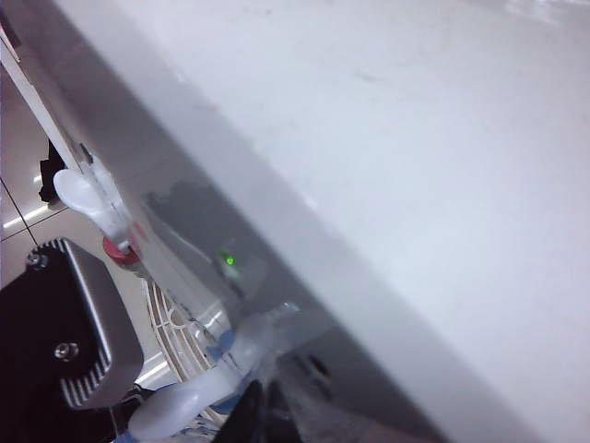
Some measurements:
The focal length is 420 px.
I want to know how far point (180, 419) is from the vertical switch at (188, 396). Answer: Just about 1.0 cm.
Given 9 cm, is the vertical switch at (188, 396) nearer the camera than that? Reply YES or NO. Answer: NO
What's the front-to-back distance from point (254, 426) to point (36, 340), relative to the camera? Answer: Point (36, 340) is 8.1 cm farther back.
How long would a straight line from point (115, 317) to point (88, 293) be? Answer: About 1.4 cm.
